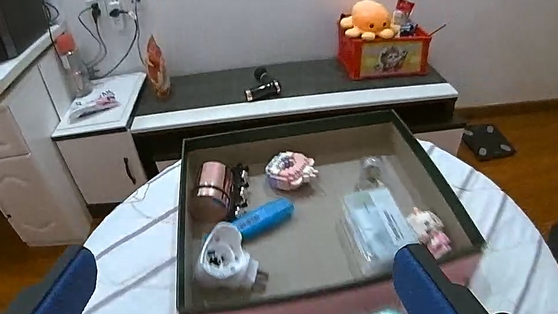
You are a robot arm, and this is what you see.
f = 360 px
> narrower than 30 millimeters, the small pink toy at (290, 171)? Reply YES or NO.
NO
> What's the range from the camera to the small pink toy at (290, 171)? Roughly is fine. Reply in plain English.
The depth at the small pink toy at (290, 171) is 419 millimeters.
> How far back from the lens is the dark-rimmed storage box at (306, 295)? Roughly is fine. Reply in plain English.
The depth at the dark-rimmed storage box at (306, 295) is 266 millimeters.
